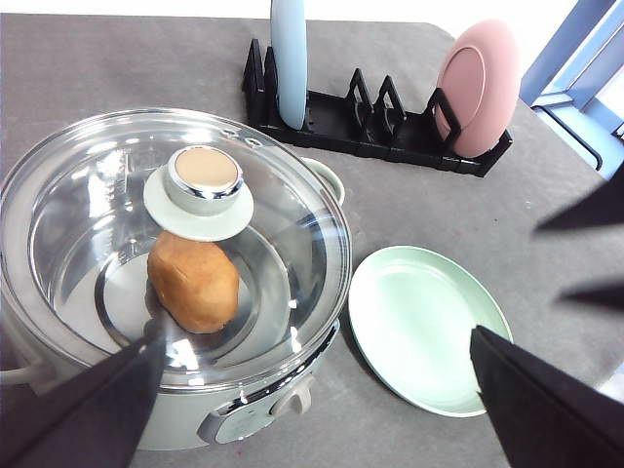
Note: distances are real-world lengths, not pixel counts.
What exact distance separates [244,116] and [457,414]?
47.7 centimetres

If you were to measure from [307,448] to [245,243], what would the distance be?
7.82 inches

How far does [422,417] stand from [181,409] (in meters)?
0.27

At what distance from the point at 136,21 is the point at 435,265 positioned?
0.59 m

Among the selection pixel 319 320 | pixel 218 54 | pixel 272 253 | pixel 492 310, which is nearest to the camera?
pixel 319 320

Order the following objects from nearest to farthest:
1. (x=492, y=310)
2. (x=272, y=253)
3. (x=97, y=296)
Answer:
(x=97, y=296) < (x=272, y=253) < (x=492, y=310)

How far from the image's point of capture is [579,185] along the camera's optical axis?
85.9 centimetres

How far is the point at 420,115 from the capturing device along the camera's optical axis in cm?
78.0

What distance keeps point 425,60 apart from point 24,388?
0.93 meters

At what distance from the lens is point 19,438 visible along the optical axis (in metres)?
0.07

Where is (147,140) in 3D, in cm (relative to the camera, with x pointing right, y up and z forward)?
(-15.0, 7.8, 37.7)

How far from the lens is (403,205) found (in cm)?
64.6

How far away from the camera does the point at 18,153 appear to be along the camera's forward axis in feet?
1.56

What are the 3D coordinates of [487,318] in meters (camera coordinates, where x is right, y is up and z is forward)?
(0.202, -0.105, 0.550)

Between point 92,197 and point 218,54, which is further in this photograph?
point 218,54

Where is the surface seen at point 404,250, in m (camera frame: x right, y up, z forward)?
(0.100, -0.021, 0.555)

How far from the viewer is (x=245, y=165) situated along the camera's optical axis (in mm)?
396

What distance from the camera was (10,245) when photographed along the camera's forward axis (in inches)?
10.72

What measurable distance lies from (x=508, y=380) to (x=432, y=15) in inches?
46.29

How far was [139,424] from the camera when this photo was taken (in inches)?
4.29

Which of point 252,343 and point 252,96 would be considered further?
point 252,96

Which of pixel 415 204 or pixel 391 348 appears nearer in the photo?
pixel 391 348

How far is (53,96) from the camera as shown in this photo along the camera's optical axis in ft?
1.79
